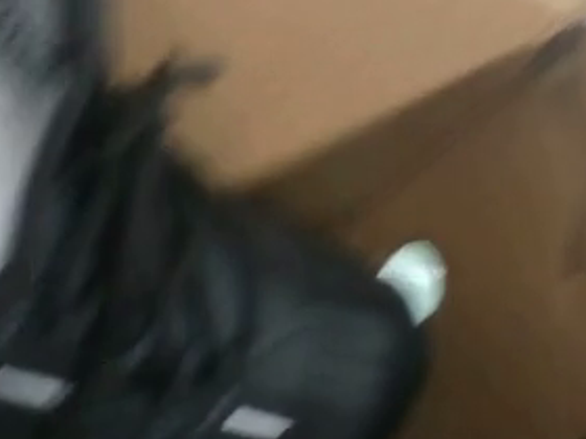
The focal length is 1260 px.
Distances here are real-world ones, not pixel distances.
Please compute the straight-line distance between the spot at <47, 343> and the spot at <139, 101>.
5.1 cm
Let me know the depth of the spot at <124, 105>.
24.4 cm
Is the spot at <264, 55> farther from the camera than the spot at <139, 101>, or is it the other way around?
The spot at <264, 55>
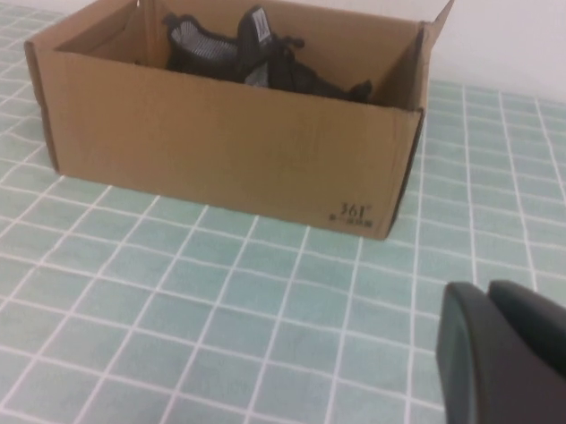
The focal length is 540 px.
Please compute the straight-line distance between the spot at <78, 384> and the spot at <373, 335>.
19.8 cm
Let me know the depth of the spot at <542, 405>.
7.2 cm
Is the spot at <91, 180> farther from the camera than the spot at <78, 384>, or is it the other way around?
The spot at <91, 180>
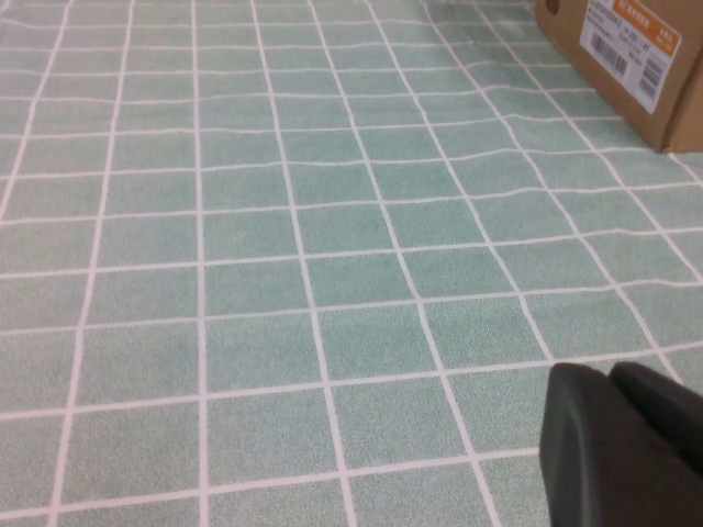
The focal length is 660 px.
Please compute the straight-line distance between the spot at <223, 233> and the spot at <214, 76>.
16.9 cm
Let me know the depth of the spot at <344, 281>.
30.4 cm
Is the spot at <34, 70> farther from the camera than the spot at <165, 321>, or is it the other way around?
The spot at <34, 70>
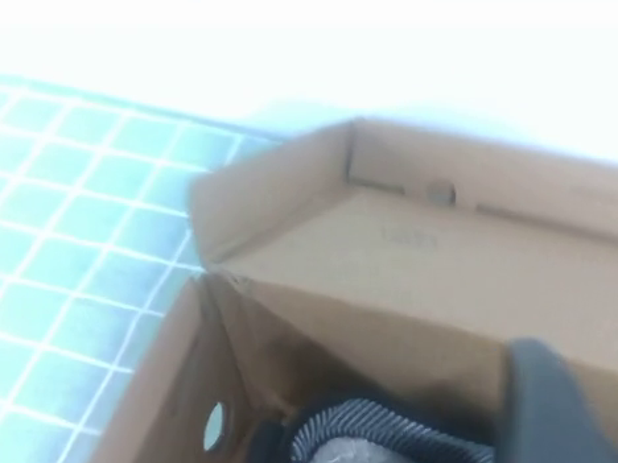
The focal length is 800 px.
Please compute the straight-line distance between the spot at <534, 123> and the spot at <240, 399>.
22.6 cm
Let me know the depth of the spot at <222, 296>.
36.9 cm
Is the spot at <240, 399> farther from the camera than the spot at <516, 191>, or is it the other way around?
The spot at <516, 191>
